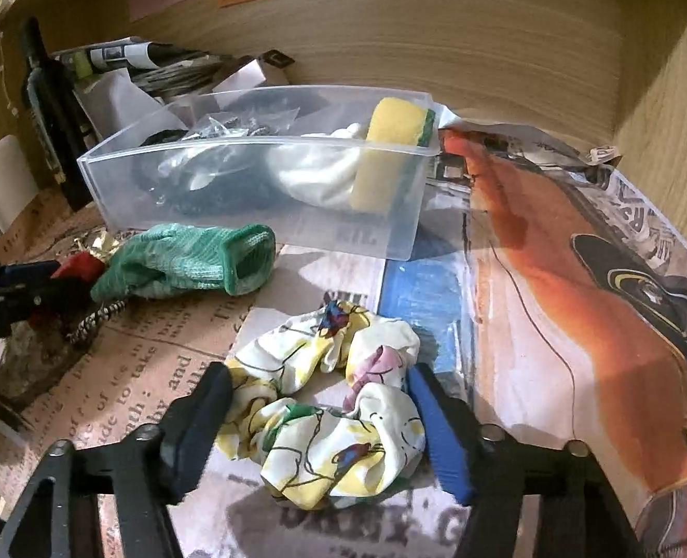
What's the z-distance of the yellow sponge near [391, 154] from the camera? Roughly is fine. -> ~14 cm
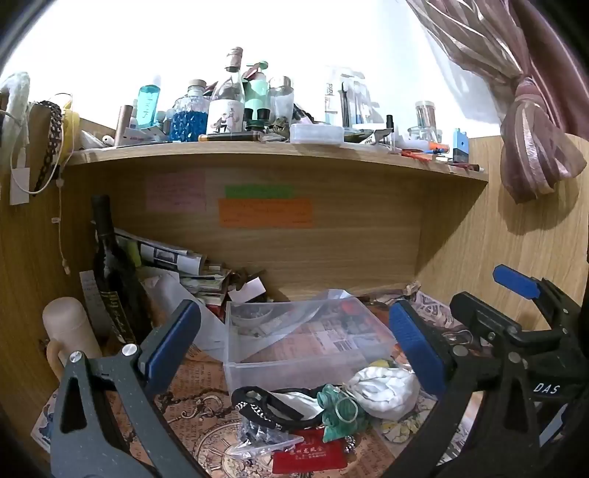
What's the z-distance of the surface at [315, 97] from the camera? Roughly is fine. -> ~46 cm
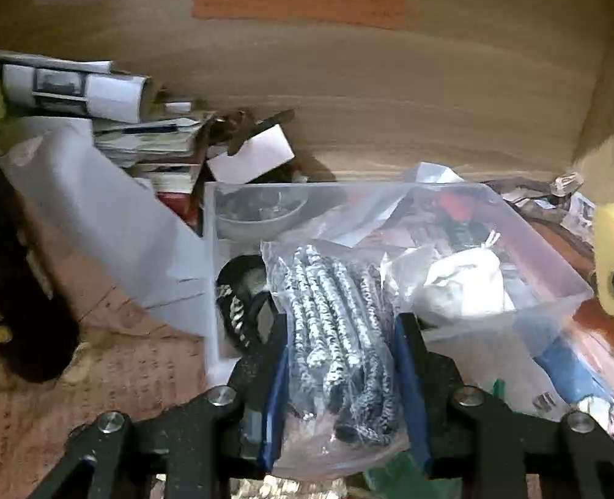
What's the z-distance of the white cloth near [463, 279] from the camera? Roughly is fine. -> ~25 cm
